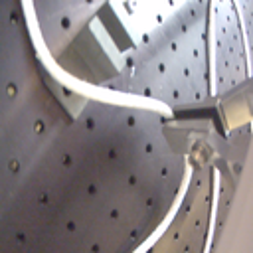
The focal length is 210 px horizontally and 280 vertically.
Query: Depth to the fixture at <103, 50>, please.
Result: Approximately 4.5 in.
Query: I want to know how far the fixture at <103, 50> is from point <248, 12>.
Result: My estimate is 12.1 in.
Query: Estimate the extra distance from the camera to point <248, 12> compared with point <190, 56>.
Result: 3.8 in.
Query: What's the camera depth reading for point <149, 167>?
Result: 6.7 in, roughly.
